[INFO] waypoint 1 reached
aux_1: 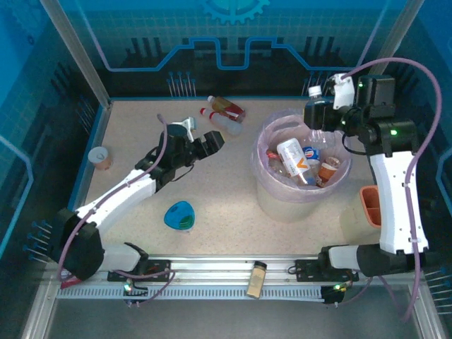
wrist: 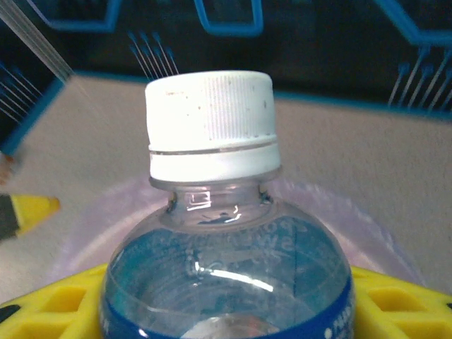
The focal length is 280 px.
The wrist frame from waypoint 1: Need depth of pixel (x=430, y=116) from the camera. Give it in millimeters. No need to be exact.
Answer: 535 millimetres
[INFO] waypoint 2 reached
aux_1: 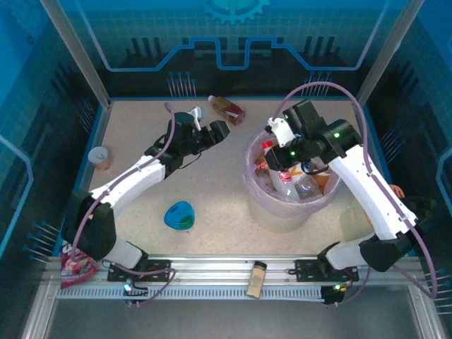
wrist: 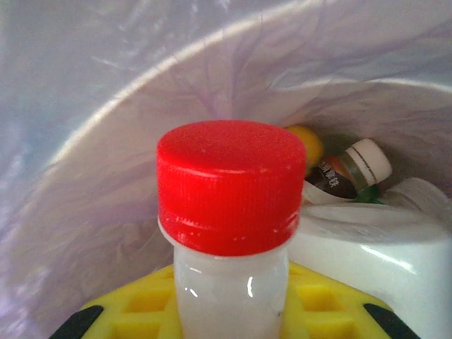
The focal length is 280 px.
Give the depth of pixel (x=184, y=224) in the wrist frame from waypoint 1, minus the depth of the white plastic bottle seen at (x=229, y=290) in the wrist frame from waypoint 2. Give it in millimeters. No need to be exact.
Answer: 20 millimetres
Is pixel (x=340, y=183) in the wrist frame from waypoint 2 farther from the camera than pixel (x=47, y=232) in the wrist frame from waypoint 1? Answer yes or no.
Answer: no
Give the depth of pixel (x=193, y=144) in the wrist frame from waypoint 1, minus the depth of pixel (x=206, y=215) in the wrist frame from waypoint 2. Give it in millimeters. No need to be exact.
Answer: 20 millimetres
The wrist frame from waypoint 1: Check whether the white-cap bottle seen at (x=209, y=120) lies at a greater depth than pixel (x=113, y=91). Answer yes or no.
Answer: no
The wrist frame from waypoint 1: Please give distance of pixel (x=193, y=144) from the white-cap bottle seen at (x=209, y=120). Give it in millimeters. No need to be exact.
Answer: 7 millimetres
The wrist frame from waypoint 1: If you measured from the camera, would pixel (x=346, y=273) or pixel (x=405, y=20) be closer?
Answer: pixel (x=346, y=273)
